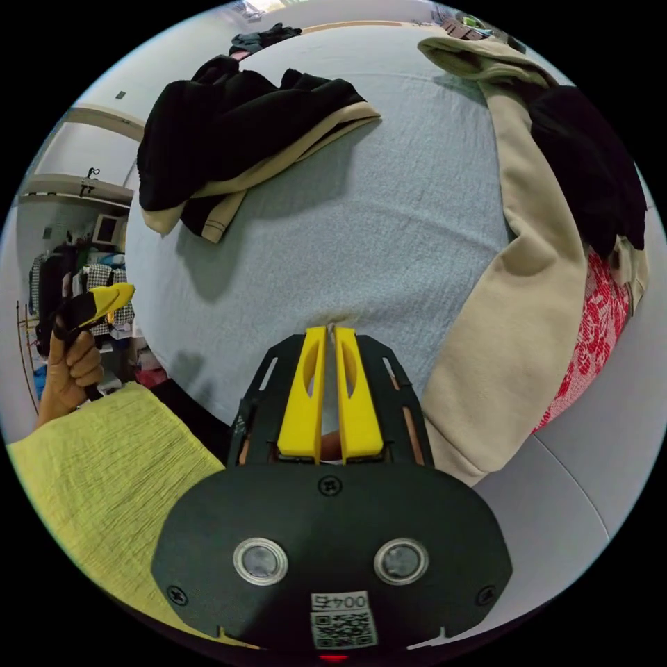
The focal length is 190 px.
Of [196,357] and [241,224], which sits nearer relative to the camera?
[241,224]

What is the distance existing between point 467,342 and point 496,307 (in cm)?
3.2

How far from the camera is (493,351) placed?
9.5 centimetres

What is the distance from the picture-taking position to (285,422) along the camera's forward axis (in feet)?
0.215

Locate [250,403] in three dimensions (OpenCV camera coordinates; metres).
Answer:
(-0.035, 0.027, 0.072)

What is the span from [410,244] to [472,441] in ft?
0.459

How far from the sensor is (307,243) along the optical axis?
144 mm

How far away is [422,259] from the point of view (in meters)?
0.125

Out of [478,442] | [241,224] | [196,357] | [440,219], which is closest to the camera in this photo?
[478,442]

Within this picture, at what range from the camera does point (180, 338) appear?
7.80 inches

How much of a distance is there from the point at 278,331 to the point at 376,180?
0.493 ft

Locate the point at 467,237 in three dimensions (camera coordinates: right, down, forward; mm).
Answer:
(99, -75, 113)

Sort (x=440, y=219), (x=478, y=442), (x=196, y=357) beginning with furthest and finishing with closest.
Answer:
1. (x=196, y=357)
2. (x=440, y=219)
3. (x=478, y=442)

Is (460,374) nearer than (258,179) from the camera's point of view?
Yes

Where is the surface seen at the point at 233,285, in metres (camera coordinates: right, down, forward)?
(-0.098, -0.050, 0.167)

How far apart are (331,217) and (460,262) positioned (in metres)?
0.105

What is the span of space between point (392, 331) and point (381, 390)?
0.068 m

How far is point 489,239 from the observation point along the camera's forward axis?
10.8cm

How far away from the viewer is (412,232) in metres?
0.124

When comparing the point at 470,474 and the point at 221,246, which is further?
the point at 221,246

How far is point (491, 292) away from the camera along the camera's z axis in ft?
0.344

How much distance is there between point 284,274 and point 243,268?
46mm

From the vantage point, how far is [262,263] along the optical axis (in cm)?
15.6
